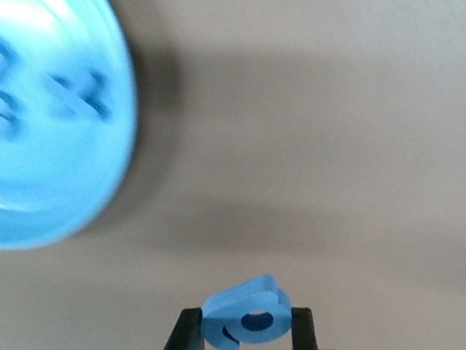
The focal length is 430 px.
- Checking: how far is the blue letter from my camera right now, in cm? Tell me briefly.
- Roughly 14.3 centimeters.
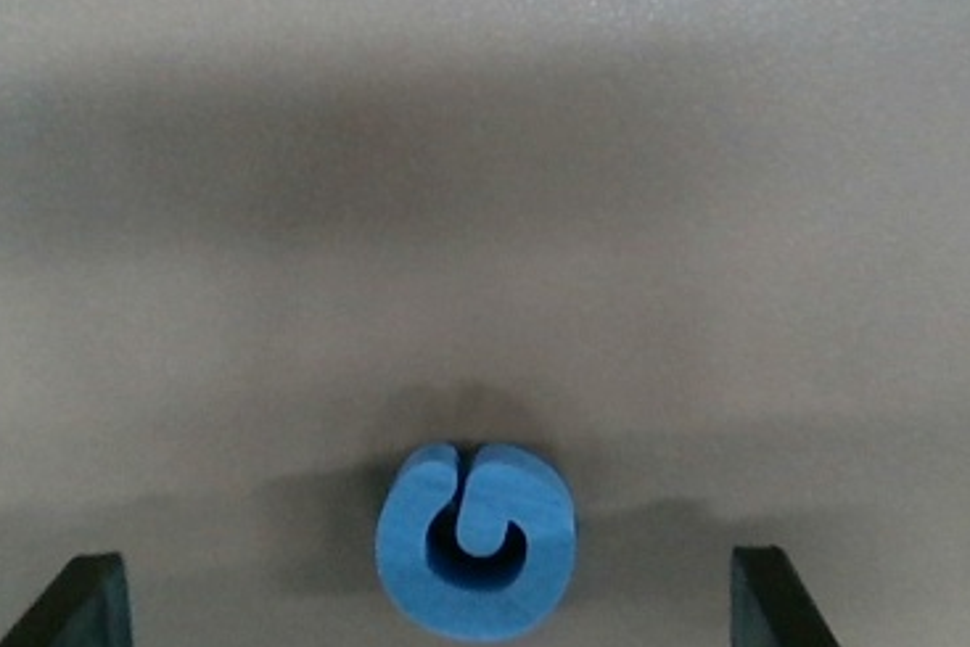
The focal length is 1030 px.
- Checking: how far is the round blue letter from my camera right now, in cm? Tell me briefly.
- Roughly 15.9 centimeters.
